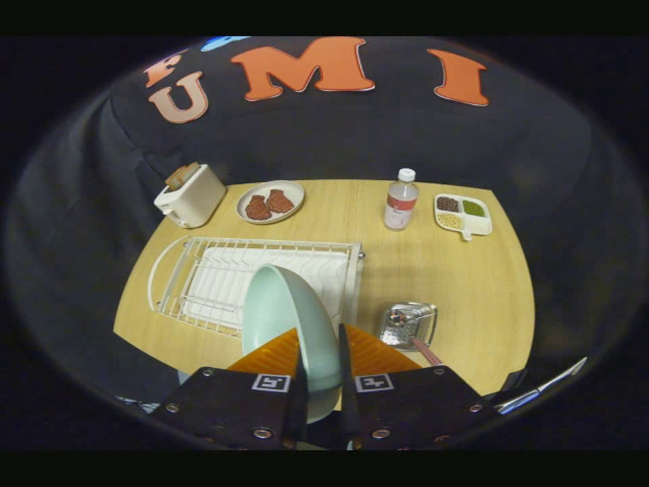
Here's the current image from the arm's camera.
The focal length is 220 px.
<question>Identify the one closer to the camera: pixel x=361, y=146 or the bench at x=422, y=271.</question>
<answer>the bench at x=422, y=271</answer>
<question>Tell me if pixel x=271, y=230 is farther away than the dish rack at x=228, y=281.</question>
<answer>yes</answer>
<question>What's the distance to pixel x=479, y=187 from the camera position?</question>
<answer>around 58 cm</answer>
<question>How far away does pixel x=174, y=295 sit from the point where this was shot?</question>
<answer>around 46 cm</answer>
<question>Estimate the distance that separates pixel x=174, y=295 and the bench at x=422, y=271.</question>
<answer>around 60 cm</answer>
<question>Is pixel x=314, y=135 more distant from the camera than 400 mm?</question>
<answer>yes</answer>
